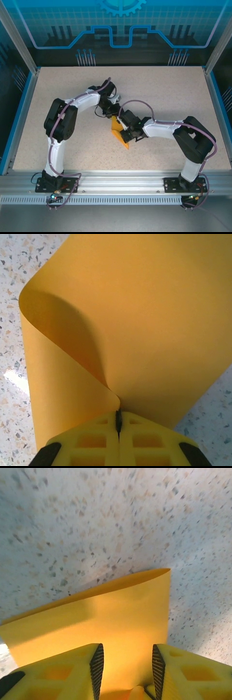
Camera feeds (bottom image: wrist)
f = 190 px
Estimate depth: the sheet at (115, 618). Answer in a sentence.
From the lens, the sheet at (115, 618) is about 12.1 cm away.

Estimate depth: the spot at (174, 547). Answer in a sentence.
From the lens, the spot at (174, 547) is about 12.6 cm away.

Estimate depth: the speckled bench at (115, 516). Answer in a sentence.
From the lens, the speckled bench at (115, 516) is about 9.8 cm away.

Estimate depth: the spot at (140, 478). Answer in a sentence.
From the lens, the spot at (140, 478) is about 9.7 cm away.

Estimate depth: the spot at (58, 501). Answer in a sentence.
From the lens, the spot at (58, 501) is about 8.2 cm away.

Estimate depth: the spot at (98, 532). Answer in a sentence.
From the lens, the spot at (98, 532) is about 9.6 cm away.

